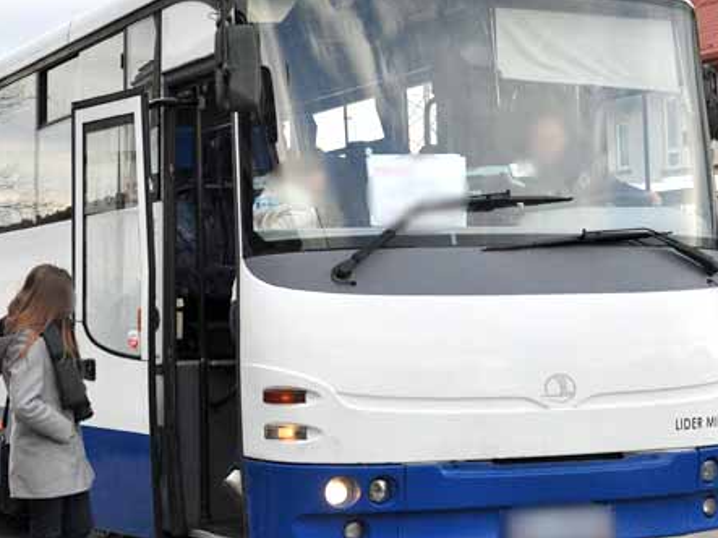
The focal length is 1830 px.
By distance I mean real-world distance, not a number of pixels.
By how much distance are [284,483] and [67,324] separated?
117 cm

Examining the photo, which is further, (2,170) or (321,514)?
(2,170)

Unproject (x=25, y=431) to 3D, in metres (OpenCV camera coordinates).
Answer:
(-1.45, 0.71, 7.82)

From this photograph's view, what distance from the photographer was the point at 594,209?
8.45 m

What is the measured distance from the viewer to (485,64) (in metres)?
8.48

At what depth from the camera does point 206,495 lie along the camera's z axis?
28.7 ft

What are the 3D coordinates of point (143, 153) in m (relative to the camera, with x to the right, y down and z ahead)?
(-1.07, -0.58, 9.07)

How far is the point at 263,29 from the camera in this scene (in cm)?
823

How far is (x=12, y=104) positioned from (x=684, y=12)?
176 inches

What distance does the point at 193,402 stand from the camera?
28.7 ft

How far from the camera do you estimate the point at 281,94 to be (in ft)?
26.9

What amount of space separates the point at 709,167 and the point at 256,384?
254 cm

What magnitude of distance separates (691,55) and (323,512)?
9.96 feet

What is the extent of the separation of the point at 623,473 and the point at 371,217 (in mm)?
1594

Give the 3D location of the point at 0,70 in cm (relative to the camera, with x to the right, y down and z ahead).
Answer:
(-234, -130, 1185)

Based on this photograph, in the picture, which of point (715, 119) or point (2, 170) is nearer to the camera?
point (715, 119)

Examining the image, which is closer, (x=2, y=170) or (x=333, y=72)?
(x=333, y=72)

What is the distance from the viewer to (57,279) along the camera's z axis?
787cm

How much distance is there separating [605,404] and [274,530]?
5.19 feet

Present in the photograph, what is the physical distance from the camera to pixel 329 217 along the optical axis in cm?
809

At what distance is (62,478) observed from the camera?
781 centimetres
